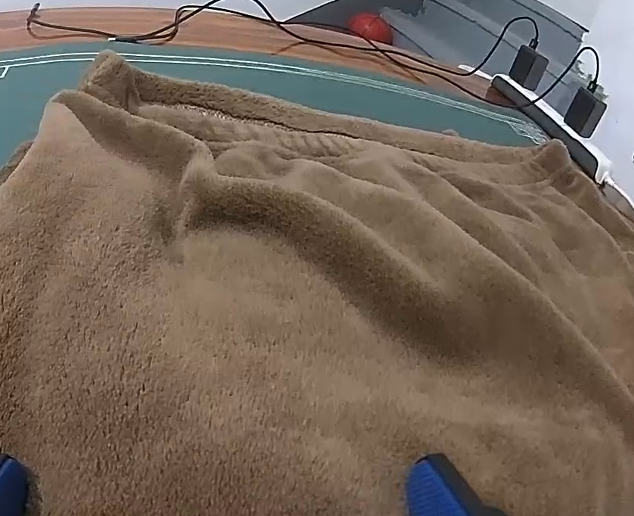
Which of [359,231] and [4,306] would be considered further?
[359,231]

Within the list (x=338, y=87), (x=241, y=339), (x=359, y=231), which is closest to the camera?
(x=241, y=339)

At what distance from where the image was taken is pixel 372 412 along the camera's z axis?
129 millimetres

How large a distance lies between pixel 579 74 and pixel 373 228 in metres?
1.695

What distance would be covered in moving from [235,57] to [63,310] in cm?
39.7

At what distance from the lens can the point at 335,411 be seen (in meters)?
0.126

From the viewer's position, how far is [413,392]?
14.0 cm

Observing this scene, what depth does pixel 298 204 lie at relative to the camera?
0.175 meters

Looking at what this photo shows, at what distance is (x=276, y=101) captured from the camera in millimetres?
286

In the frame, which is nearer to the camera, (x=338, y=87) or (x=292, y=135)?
(x=292, y=135)

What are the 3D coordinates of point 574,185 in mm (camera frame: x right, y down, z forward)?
(222, -67, 350)

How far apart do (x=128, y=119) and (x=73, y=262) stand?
0.096 metres

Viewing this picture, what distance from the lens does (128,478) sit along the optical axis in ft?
0.304

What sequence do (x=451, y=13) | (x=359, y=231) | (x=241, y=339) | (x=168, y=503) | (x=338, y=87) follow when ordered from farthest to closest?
(x=451, y=13) → (x=338, y=87) → (x=359, y=231) → (x=241, y=339) → (x=168, y=503)

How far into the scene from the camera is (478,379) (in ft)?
0.496

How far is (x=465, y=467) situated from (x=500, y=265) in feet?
0.255

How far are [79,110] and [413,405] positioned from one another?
0.187 meters

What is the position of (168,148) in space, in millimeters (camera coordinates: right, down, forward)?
(-65, -51, 198)

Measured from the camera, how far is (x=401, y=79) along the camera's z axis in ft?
1.808

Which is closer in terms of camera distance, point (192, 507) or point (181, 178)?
point (192, 507)

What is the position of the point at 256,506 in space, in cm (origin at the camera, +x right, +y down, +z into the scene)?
(-1.2, 5.7, 9.6)

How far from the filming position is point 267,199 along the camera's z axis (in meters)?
0.176

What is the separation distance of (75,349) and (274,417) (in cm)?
5.7
